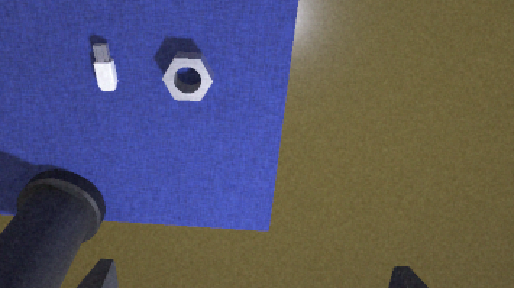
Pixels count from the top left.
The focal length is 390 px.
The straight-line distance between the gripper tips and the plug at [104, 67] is 0.267 m.
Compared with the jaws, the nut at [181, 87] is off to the left.
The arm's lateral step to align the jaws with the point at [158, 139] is 0.082 m to the left.
